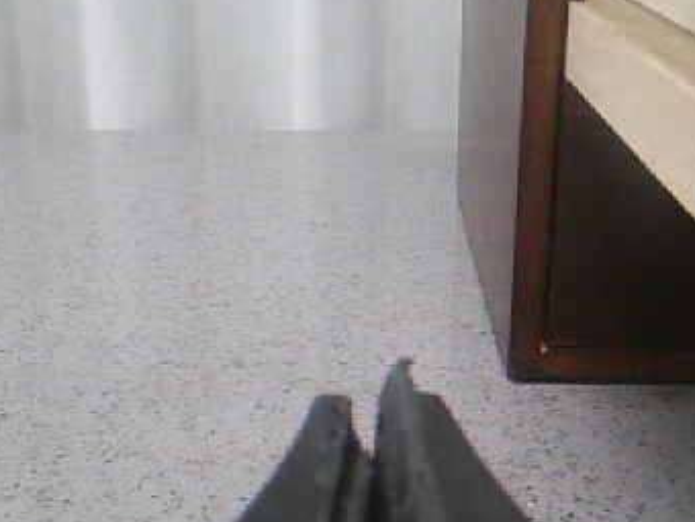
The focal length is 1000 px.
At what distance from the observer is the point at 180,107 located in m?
0.794

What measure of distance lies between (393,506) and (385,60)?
70.0 centimetres

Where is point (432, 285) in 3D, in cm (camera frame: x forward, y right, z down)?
(47.2, 4.0, 1.2)

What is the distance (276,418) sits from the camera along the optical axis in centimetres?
35.0

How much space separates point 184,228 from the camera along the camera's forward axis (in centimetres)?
55.8

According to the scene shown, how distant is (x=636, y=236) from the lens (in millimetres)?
350

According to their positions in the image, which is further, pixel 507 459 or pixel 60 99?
pixel 60 99

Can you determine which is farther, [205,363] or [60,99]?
[60,99]

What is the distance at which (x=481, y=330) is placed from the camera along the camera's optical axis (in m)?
0.419

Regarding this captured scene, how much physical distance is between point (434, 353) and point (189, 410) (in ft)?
0.334

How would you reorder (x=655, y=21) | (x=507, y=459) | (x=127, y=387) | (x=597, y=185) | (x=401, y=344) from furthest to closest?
(x=401, y=344), (x=127, y=387), (x=597, y=185), (x=507, y=459), (x=655, y=21)

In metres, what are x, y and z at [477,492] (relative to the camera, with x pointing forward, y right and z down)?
(0.088, 0.011, 0.020)

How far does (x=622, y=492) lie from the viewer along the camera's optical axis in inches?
11.96

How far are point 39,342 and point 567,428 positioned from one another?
214 millimetres

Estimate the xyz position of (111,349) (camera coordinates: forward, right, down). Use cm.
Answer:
(40.6, -9.4, 3.5)

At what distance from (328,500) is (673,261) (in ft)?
0.954

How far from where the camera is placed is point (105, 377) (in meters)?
0.383

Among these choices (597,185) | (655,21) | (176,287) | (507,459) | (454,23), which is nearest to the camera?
(655,21)

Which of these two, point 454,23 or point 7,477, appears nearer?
point 7,477

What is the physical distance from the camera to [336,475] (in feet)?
0.309

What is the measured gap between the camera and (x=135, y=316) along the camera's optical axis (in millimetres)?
438

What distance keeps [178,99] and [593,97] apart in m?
0.543

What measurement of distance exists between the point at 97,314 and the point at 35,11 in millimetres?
408
